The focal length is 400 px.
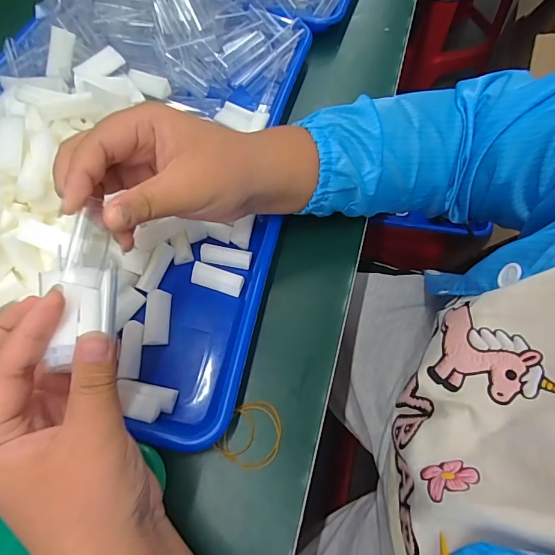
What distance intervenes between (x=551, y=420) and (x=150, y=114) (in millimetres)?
306

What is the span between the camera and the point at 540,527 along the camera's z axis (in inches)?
7.22

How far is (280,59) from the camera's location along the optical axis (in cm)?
47.3

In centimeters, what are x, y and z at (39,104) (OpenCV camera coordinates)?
(-18.8, -13.7, 31.4)

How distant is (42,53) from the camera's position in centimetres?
42.0

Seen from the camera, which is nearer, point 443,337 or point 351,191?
point 443,337

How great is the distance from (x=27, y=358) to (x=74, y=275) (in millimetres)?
50

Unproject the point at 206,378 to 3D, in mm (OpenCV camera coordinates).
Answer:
(-59, 83, 327)

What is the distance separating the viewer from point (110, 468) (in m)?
0.195

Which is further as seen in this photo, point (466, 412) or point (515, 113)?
point (515, 113)

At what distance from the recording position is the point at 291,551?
0.286 meters

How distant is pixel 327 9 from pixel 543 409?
0.522m

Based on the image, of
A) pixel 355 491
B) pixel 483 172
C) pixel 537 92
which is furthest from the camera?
pixel 355 491

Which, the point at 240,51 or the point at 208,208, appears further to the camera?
the point at 240,51

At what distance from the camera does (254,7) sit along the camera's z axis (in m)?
0.480

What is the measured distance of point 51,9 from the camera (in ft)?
1.353

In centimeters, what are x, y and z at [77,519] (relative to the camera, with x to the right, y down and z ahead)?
(-9.5, 11.5, 18.8)

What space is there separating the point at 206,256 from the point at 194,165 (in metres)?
0.116

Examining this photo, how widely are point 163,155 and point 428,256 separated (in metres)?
0.627

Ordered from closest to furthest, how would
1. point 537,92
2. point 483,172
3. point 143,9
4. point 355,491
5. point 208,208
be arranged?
1. point 208,208
2. point 537,92
3. point 483,172
4. point 143,9
5. point 355,491

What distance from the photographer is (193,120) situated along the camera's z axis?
0.266 meters

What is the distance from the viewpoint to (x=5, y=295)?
300mm

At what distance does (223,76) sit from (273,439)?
1.287 feet
